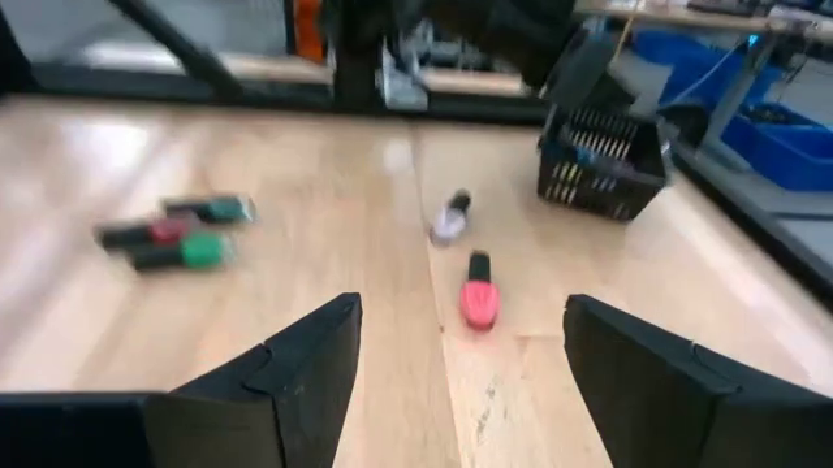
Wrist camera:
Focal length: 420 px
Where would the basket seen at 601,164 land, bottom or top, once the image is given a quarter-turn counterclockwise?
top
Would turning the camera left reduce the error in centring the basket seen at 601,164?
no
